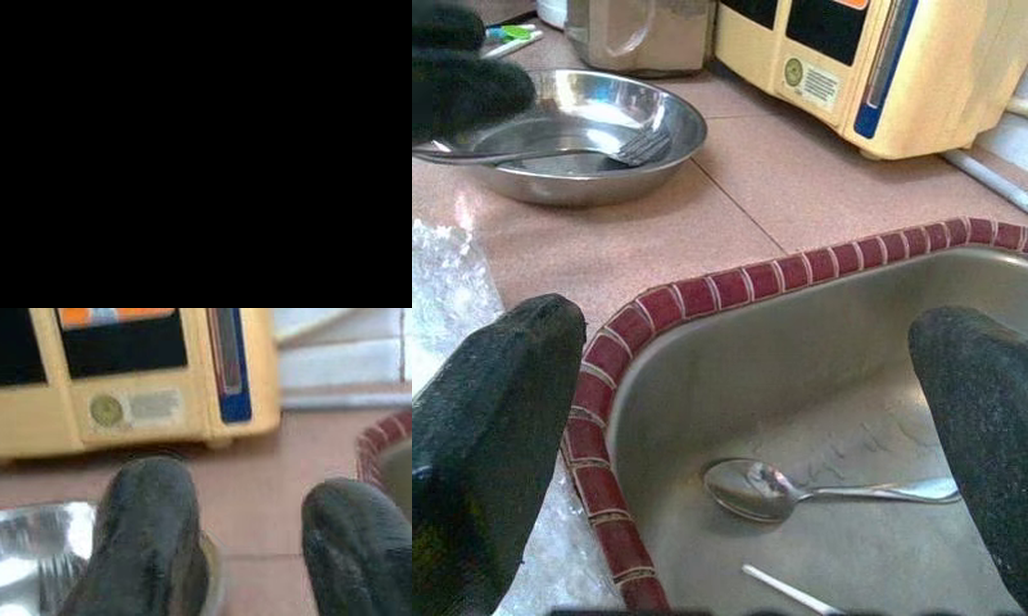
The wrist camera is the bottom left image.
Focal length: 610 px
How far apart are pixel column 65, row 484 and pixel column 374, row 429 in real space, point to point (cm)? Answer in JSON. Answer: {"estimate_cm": 21}
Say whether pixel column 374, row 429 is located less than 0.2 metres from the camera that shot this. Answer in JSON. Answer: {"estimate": false}
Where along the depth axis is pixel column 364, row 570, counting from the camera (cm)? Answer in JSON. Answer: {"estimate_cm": 7}
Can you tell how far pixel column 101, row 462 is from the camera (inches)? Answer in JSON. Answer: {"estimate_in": 16}
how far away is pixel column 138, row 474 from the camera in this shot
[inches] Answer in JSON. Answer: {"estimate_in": 4}
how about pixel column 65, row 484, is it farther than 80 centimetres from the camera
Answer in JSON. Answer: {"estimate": false}
